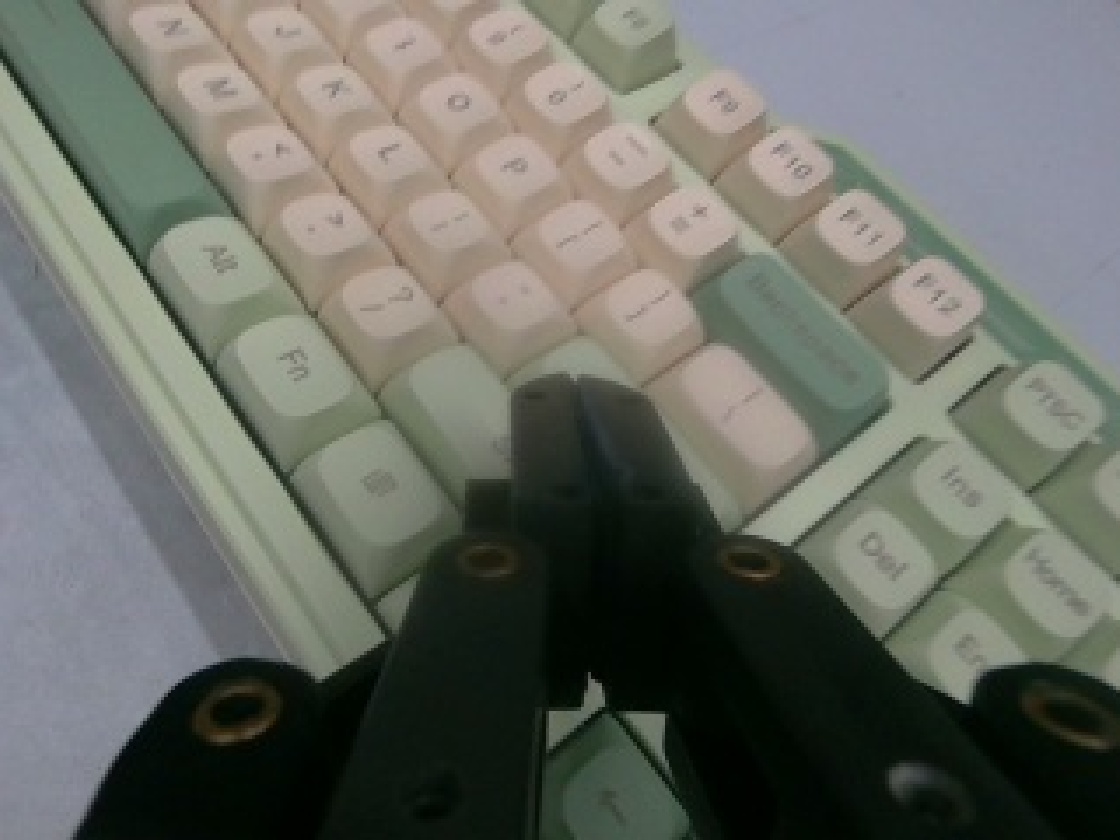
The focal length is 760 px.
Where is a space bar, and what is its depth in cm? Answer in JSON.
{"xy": [145, 180], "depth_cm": 12.9}
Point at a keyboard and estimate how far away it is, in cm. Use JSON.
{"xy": [376, 204], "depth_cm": 13.7}
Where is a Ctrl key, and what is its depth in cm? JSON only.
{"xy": [610, 796], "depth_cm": 9.5}
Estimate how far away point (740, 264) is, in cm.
13.6
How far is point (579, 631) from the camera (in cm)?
7.9
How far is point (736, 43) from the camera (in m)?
0.235
